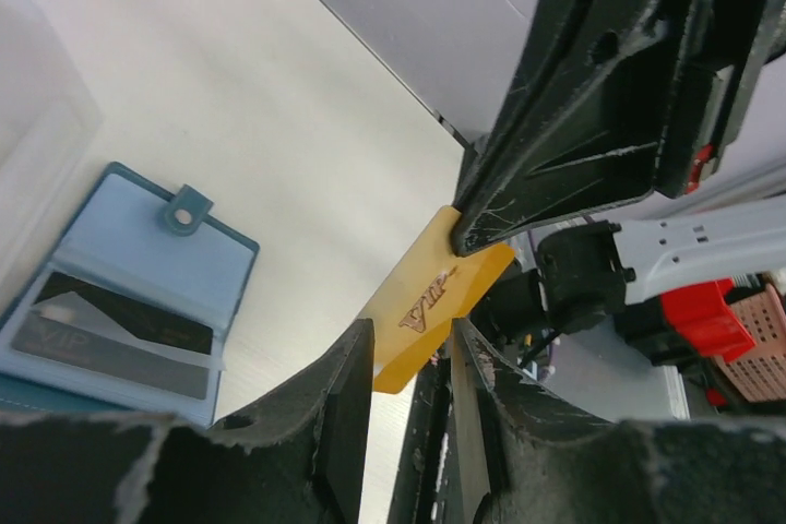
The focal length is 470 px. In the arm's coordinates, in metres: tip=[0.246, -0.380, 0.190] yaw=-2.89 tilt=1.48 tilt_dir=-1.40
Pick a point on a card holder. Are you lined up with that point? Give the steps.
Card holder: pixel (105, 341)
Spot straight below the gripper: (200, 429)
Offset right in the image: about -0.063 m
Offset up in the image: about 0.025 m
Image right, in the arm's axes = (cos(yaw), sin(yaw)) = (cos(-2.89), sin(-2.89)) = (-0.969, -0.249)
Image up, in the arm's axes = (-sin(yaw), cos(yaw)) = (0.249, -0.969)
Move = offset right * image right + offset up * image up = -0.063 * (-0.969, -0.249) + 0.025 * (0.249, -0.969) = (0.067, -0.009) m
New position = tip + move = (0.246, -0.380) + (0.067, -0.009) = (0.313, -0.389) m
Length of the move = sqrt(0.067^2 + (-0.009)^2) = 0.068 m
Lined up (within 0.02 m)? 0.068 >= 0.02, so no
